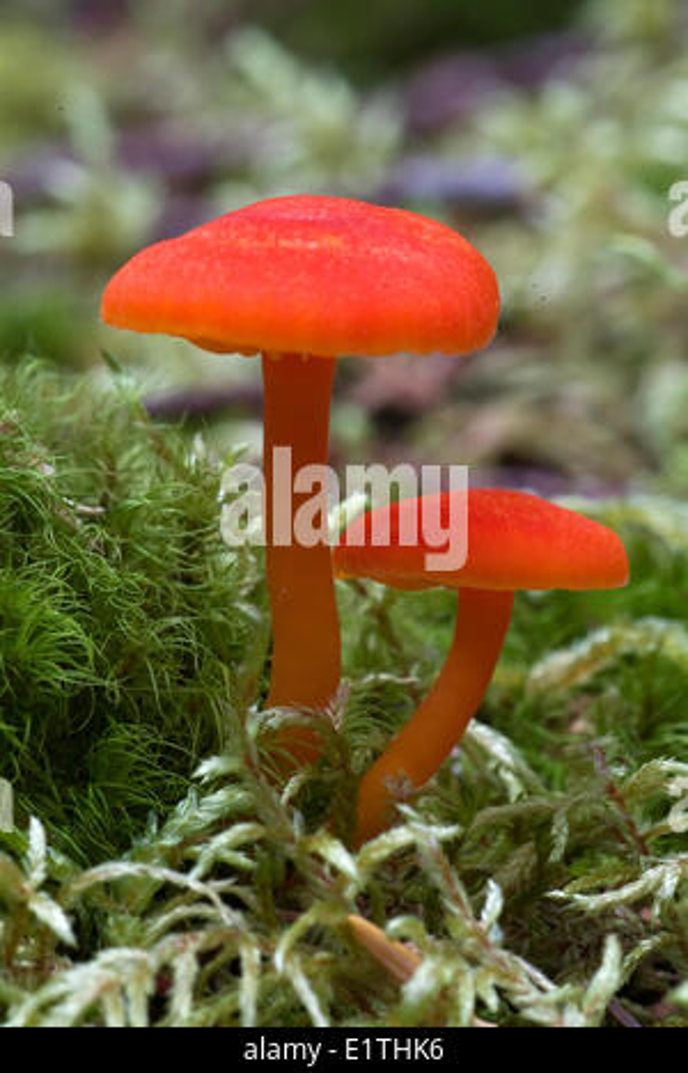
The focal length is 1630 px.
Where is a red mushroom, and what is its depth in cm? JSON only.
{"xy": [301, 335], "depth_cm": 13.5}
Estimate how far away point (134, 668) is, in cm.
16.6
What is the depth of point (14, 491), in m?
0.17
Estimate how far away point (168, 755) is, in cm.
16.7
